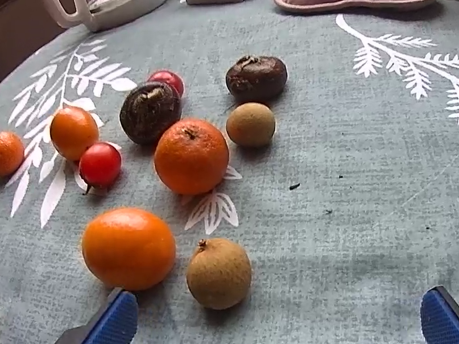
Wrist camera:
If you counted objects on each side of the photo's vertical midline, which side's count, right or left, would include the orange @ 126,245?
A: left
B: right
A
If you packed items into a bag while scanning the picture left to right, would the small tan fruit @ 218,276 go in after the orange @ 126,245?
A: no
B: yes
B
